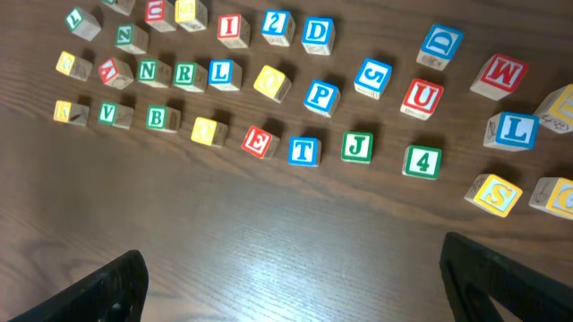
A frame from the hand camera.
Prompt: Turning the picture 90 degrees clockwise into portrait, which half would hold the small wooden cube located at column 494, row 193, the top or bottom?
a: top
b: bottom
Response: b

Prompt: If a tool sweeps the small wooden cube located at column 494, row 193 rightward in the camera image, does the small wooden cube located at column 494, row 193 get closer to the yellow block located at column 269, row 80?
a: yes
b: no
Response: b

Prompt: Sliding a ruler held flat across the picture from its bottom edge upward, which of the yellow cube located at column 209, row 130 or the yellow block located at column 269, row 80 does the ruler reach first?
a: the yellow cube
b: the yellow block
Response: a

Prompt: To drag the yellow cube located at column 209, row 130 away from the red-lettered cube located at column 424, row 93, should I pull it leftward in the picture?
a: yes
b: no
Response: a

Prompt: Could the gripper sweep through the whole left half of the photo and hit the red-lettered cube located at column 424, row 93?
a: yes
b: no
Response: b

